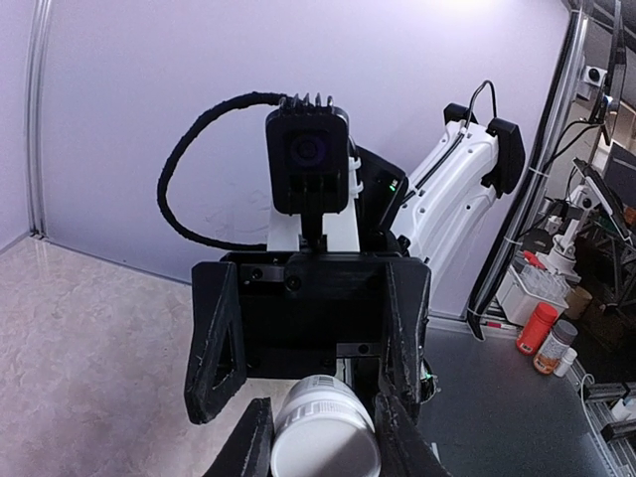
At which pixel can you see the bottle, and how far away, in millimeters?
(323,432), 78 millimeters

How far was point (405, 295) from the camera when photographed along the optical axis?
142mm

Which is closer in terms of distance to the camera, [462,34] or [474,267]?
[462,34]

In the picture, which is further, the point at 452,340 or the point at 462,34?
the point at 452,340

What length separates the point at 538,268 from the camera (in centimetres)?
72.1

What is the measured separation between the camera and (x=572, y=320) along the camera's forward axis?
2.524 meters

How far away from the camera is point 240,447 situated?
0.220ft

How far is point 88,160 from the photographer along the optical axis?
609mm

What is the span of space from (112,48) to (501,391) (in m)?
0.952

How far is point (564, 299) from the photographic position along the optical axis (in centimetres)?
68.0

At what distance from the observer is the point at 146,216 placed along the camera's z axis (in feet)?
2.151

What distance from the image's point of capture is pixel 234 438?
0.071m

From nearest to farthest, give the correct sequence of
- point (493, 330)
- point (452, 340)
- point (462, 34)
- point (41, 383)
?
point (41, 383) → point (462, 34) → point (452, 340) → point (493, 330)

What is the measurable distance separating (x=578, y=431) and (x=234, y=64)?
89.2 cm

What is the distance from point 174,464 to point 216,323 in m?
0.304

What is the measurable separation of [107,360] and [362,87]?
1.885 ft

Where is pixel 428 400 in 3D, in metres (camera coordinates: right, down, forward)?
(0.169, 0.250, 0.485)

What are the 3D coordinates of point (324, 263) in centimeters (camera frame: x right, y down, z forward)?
(0.3, 1.2, 16.9)
